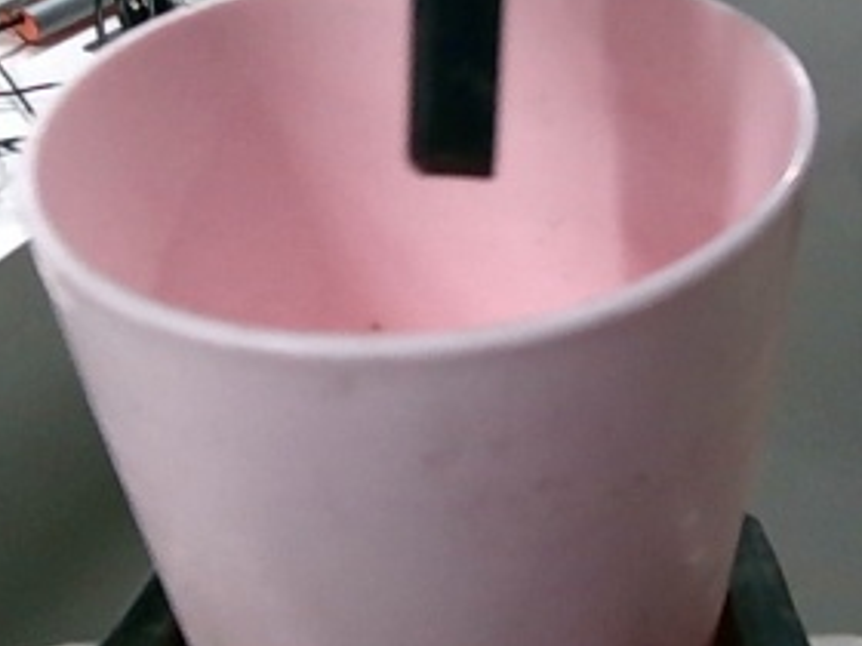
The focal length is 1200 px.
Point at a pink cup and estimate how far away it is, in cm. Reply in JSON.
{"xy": [429, 422], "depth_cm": 8.2}
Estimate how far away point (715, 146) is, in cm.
12.7
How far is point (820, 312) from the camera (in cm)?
74.6
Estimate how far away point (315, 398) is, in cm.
8.1
